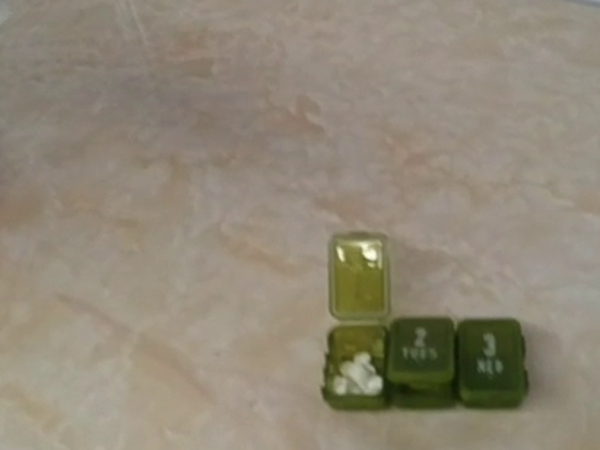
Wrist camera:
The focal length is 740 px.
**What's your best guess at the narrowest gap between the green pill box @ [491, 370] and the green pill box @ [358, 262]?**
Around 3.0 cm

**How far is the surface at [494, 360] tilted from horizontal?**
Around 4°

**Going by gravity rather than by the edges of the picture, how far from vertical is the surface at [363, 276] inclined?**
Around 44°

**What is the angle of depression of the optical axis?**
Around 44°

